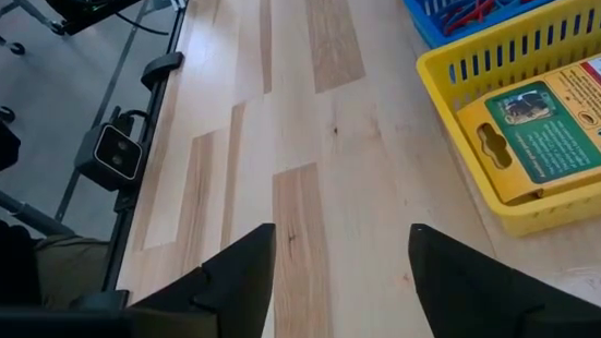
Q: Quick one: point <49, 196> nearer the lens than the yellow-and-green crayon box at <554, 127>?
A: No.
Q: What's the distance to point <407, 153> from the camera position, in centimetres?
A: 24.6 centimetres.
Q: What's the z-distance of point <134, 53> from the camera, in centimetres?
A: 257.8 centimetres.
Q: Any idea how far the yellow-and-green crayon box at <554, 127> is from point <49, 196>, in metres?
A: 2.357 metres.
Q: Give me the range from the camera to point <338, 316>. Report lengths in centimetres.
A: 20.3 centimetres.
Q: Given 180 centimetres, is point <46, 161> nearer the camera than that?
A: No.
